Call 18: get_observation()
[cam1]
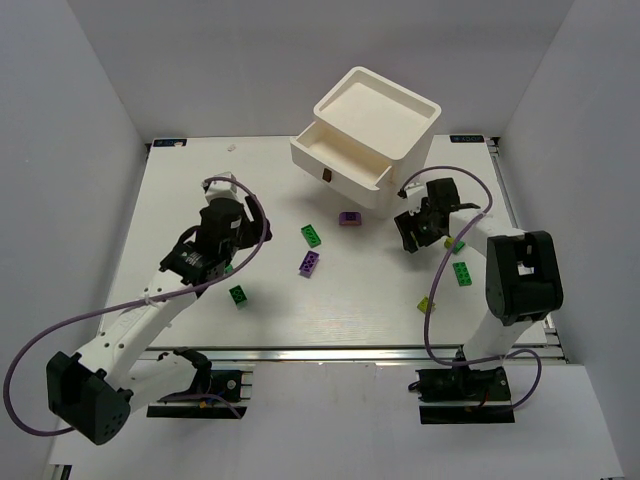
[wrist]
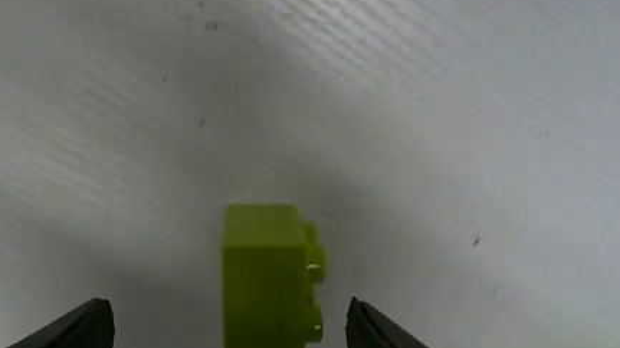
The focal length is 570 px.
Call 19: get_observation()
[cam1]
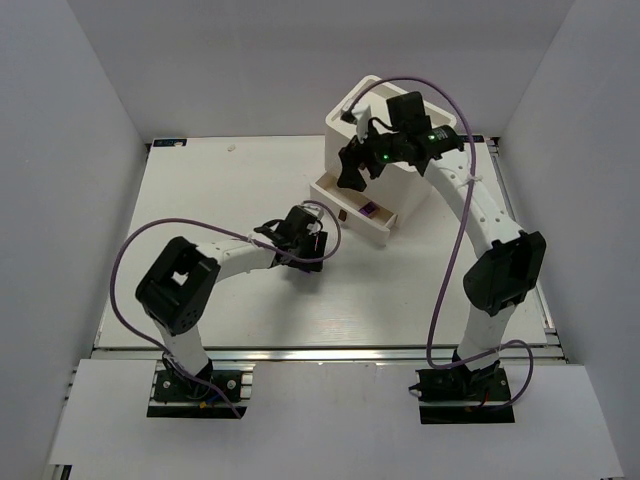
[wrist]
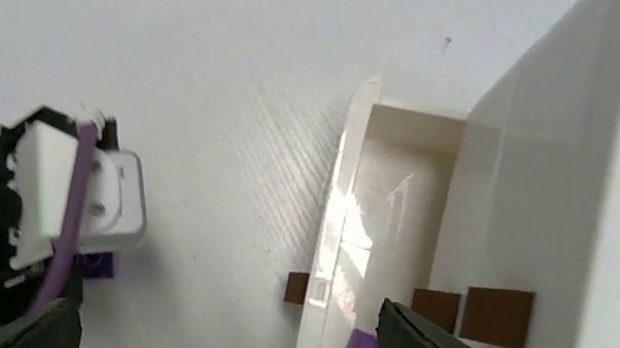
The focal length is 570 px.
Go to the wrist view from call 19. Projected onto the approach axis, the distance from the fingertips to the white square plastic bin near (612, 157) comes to 3.6 cm.
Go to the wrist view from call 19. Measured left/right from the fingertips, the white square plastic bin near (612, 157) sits 10.5 cm right.
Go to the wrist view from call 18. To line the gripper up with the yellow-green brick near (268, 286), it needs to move 1.0 cm right.
